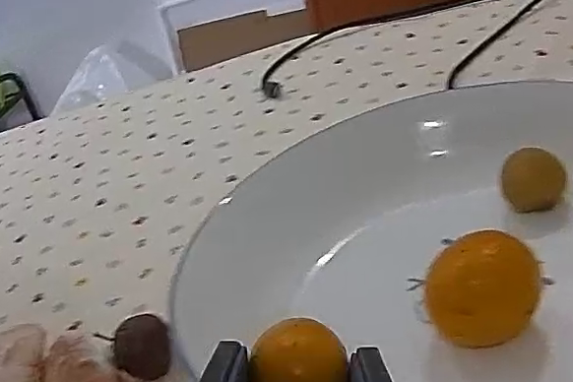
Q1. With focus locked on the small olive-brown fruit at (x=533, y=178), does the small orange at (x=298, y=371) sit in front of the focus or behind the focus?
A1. in front of the focus

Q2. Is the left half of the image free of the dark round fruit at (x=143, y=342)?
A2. no

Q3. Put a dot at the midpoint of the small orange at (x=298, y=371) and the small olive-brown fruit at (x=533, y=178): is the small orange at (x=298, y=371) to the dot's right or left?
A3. left

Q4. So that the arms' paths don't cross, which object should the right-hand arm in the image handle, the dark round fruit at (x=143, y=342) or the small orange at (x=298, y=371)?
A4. the small orange

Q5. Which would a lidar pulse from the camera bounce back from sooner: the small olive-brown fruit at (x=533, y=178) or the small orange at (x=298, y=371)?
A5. the small orange

